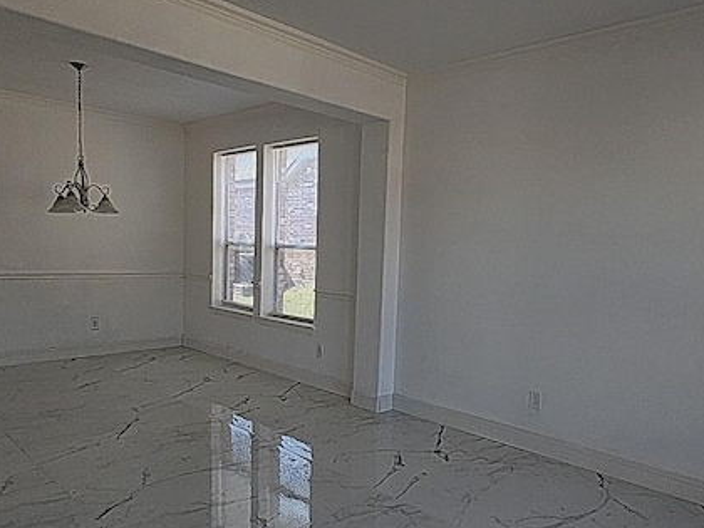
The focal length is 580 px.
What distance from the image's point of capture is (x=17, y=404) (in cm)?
415

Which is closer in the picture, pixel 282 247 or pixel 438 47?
pixel 438 47

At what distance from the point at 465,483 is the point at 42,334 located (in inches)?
174

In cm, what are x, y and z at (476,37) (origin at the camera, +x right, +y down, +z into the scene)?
(75, -139, 366)

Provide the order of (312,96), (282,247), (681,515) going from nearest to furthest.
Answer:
(681,515) < (312,96) < (282,247)

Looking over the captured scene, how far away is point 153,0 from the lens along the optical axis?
2.80 metres

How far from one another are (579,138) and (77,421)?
3798 millimetres

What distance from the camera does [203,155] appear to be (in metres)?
6.41

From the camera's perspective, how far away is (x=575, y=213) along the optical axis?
370cm

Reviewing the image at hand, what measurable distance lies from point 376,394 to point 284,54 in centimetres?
260

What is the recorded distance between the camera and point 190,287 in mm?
6653

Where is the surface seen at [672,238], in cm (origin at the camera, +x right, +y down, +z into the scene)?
(172, -13, 334)

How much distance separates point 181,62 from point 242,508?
232cm

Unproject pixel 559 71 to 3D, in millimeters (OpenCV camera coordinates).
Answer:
(1258, -1188, 3743)

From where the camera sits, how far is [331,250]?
5.09 meters

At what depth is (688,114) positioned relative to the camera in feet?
10.8

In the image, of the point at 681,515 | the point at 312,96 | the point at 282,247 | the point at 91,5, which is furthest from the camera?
the point at 282,247

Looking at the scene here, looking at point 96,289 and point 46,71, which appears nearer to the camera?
point 46,71

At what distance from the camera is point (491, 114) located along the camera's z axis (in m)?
4.06

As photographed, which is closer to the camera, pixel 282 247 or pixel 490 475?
pixel 490 475

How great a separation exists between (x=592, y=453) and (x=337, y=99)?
9.00ft

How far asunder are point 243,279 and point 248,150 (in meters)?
1.39

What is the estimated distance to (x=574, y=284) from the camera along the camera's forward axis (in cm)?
371
